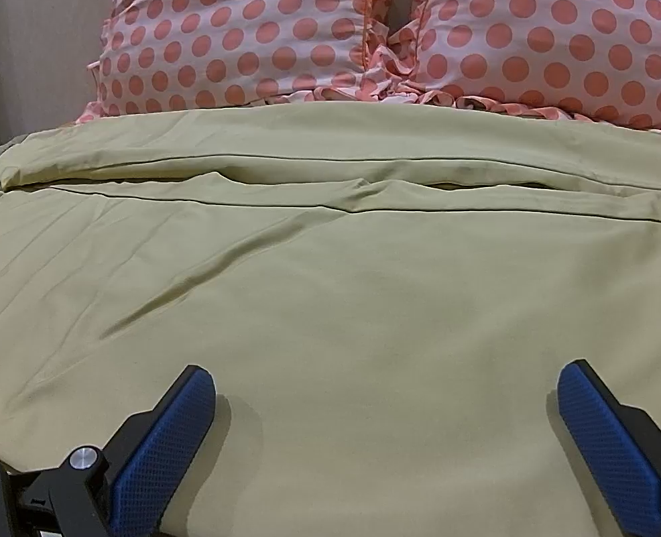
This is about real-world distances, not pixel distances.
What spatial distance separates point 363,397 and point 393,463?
23mm

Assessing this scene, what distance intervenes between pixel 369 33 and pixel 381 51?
2.5cm

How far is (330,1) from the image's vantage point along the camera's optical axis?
1.260 feet

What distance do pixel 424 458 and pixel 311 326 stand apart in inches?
2.33

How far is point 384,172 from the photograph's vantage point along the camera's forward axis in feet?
0.723

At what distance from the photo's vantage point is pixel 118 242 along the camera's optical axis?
203 mm

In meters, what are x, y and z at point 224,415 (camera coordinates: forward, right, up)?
(0.112, -0.032, -0.043)

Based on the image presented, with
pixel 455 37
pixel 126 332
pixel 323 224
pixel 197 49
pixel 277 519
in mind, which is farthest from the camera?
pixel 197 49

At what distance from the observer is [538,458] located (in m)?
0.087

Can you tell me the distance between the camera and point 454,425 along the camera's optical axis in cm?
10.2

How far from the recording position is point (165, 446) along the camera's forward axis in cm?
8.2

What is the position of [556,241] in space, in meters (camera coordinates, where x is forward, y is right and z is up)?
(0.153, 0.095, 0.011)

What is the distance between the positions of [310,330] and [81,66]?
805 millimetres

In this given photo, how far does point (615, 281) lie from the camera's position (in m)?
0.132

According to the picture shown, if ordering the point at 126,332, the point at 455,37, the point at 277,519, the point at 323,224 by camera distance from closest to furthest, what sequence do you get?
the point at 277,519 < the point at 126,332 < the point at 323,224 < the point at 455,37

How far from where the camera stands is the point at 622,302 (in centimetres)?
12.4

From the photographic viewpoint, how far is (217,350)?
134 mm

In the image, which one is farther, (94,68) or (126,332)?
(94,68)

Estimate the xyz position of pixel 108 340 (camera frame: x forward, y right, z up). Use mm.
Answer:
(142, -88, -29)

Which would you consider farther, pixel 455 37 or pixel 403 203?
pixel 455 37

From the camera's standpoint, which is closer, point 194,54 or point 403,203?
point 403,203

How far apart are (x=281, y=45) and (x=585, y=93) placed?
0.321 metres

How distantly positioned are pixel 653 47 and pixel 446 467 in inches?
16.05
